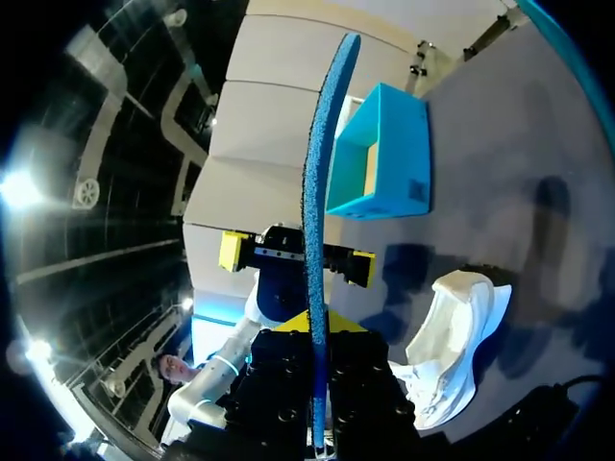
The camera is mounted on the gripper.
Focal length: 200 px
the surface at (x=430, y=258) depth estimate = 36.6 cm
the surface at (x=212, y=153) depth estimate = 167.5 cm
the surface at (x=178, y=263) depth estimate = 544.6 cm
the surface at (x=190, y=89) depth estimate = 338.9 cm
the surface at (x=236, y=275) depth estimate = 176.9 cm
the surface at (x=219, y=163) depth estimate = 168.3 cm
